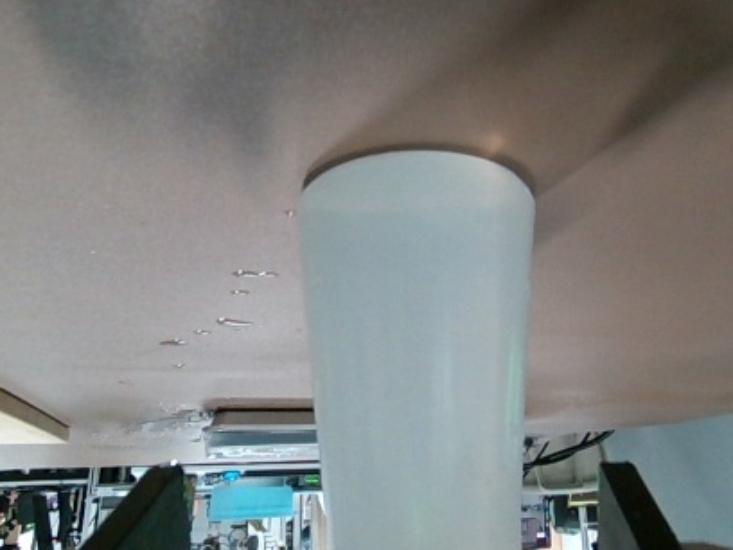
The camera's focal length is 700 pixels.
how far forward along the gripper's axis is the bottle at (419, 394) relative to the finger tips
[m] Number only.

0.009

